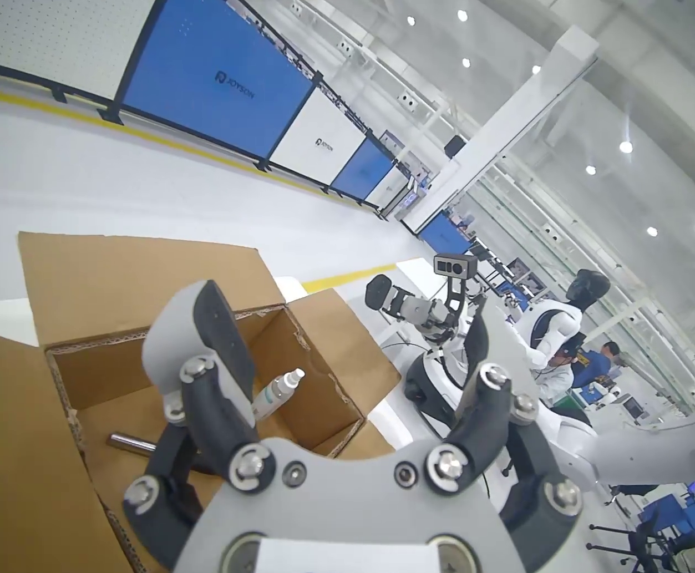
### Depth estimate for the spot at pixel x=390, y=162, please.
The z-distance from the camera to the spot at pixel x=390, y=162 is 4.43 m.

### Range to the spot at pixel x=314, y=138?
The distance from the camera to the spot at pixel x=314, y=138 comes out to 3.06 m.

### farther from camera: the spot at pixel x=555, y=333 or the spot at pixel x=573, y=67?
Comparing how far the spot at pixel x=555, y=333 and the spot at pixel x=573, y=67 are from the camera, the farther is the spot at pixel x=573, y=67.

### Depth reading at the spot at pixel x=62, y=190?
The spot at pixel x=62, y=190 is at a depth of 1.11 m.

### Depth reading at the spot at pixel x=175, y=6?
The camera depth at the spot at pixel x=175, y=6 is 1.47 m.

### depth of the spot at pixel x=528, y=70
The spot at pixel x=528, y=70 appears at a camera distance of 4.51 m.

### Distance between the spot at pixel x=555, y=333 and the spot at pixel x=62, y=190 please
The distance of the spot at pixel x=555, y=333 from the spot at pixel x=62, y=190 is about 2.59 m.

